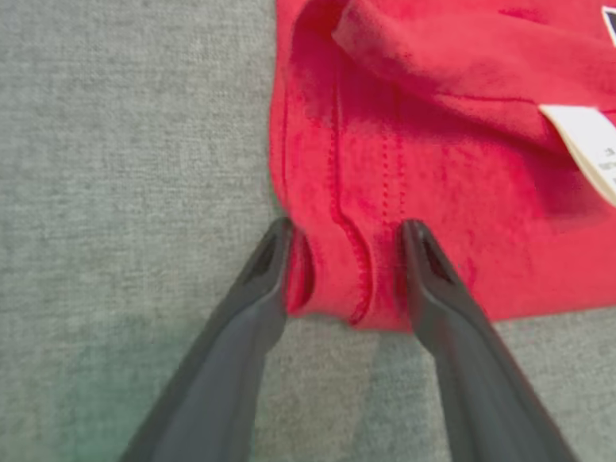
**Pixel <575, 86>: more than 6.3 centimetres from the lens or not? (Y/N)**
Y

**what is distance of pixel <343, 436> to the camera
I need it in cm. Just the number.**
9.2

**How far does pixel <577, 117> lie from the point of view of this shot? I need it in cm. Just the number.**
10.3

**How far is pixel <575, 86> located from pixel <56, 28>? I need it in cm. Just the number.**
14.6

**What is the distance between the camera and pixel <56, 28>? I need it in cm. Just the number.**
9.8

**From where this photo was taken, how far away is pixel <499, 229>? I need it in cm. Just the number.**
10.8

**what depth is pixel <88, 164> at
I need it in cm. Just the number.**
9.2

